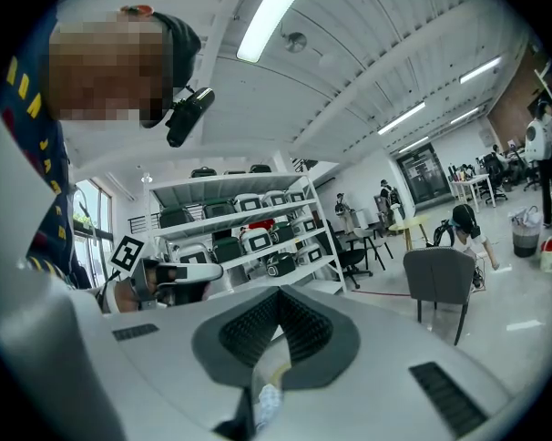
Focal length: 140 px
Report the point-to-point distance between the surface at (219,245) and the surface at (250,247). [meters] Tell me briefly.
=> Close to 0.33 m.
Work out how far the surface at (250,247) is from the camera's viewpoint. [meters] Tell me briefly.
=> Depth: 1.48 m.
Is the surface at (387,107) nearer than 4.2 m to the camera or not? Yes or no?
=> Yes
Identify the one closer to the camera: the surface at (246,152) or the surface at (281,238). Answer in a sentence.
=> It looks like the surface at (281,238) is nearer.
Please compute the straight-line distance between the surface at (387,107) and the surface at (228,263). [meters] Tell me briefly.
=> Estimated: 4.19 m.
